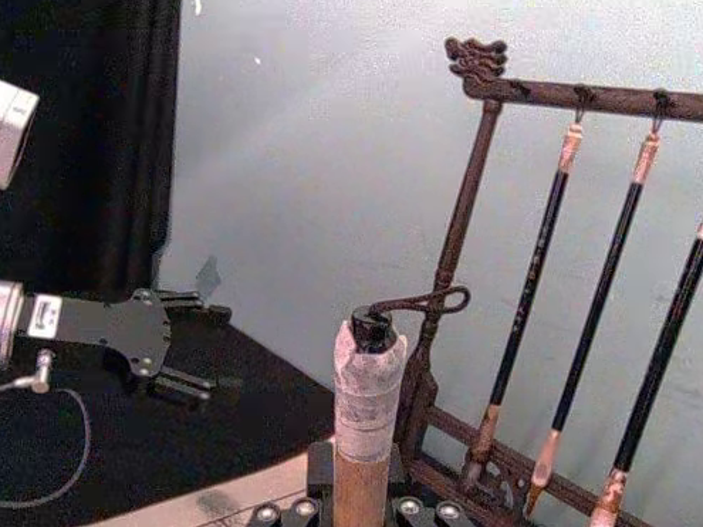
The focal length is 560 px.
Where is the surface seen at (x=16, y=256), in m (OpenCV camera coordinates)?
(-0.542, -0.012, 0.878)

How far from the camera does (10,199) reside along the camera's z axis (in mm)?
856

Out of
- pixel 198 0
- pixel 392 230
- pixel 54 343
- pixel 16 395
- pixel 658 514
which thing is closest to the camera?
pixel 54 343

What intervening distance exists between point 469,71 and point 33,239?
78.3 centimetres

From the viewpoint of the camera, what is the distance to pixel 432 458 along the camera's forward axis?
0.560m

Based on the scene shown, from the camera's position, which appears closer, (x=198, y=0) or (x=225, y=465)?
(x=225, y=465)

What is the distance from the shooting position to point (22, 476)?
40.0 centimetres

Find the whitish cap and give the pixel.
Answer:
[369, 372]

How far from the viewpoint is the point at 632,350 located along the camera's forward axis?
43.9 centimetres

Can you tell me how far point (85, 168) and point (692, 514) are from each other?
36.30 inches

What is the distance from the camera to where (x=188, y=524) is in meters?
0.390

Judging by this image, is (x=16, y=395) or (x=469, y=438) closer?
(x=469, y=438)

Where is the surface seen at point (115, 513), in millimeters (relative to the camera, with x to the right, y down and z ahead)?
(-169, 179, 386)

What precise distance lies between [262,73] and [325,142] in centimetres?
17.1

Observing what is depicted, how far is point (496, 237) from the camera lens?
52.2 centimetres

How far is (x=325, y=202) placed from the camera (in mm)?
681

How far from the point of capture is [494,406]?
37.0 cm

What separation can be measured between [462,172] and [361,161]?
135 mm
